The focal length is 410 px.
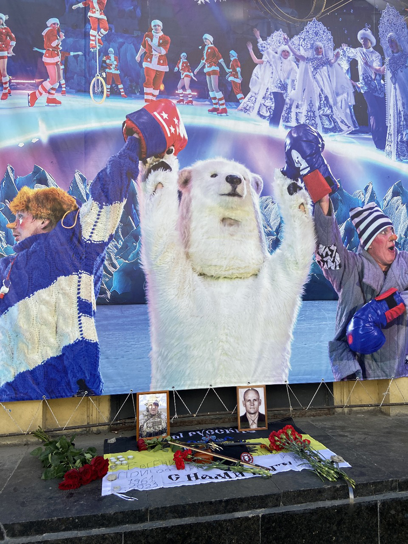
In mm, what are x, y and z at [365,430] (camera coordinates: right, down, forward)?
(1497, 1472, 3828)

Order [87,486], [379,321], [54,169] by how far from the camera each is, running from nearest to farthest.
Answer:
1. [87,486]
2. [54,169]
3. [379,321]

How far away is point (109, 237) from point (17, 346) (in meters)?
1.15

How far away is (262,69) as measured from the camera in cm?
384

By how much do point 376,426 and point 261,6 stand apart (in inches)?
162

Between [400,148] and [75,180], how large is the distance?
3222 mm

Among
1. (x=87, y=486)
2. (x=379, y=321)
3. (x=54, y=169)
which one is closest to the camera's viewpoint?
(x=87, y=486)

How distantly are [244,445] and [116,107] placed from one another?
3.01 meters

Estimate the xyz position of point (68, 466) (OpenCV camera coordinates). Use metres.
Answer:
(-0.97, 1.39, 2.96)

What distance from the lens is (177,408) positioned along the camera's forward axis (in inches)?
155

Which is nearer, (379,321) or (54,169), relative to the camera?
(54,169)

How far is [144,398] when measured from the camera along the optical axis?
3.47 metres

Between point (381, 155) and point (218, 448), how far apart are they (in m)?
3.20

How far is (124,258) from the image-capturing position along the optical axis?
3.52 m

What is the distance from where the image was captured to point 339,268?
400 centimetres

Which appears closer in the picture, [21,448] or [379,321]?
[21,448]

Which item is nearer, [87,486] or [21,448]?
[87,486]

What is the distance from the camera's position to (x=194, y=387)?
143 inches

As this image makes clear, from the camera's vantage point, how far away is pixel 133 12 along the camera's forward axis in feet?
11.5

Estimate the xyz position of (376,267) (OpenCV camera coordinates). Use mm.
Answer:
(1709, -43, 4105)

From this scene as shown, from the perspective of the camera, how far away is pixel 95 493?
8.81 ft

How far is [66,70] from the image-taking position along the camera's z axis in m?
3.42

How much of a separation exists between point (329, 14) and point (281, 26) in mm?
529
